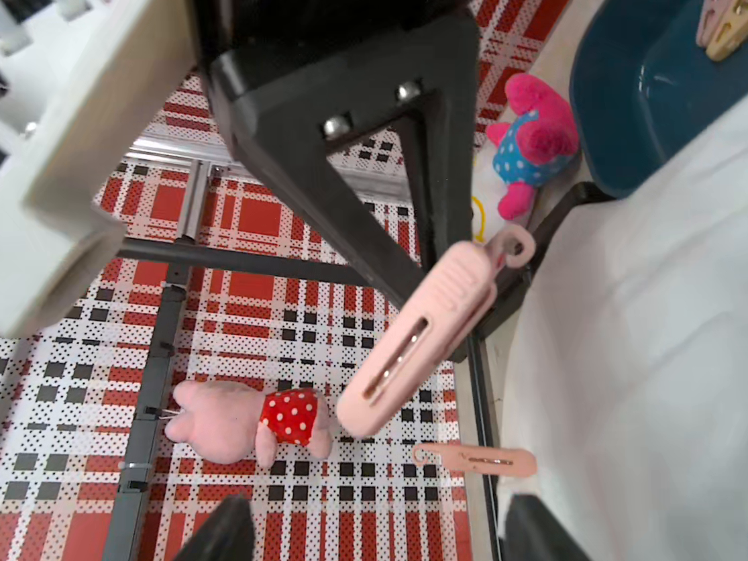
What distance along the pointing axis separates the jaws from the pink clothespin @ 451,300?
Approx. 0.035 meters.
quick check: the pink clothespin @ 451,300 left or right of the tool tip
Right.
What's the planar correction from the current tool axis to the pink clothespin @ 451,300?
Right 0.019 meters, up 0.030 meters.
